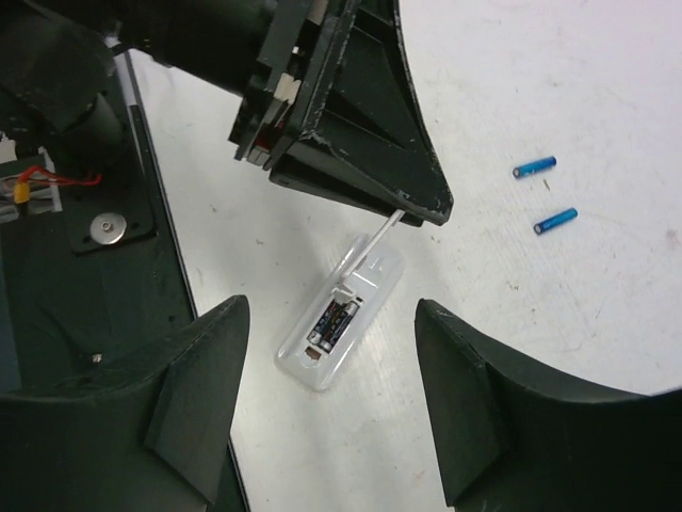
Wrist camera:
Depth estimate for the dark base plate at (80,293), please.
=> 0.338 m.
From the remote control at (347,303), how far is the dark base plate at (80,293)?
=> 0.218 m.
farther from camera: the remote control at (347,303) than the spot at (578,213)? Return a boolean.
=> False
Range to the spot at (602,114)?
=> 0.437 m.
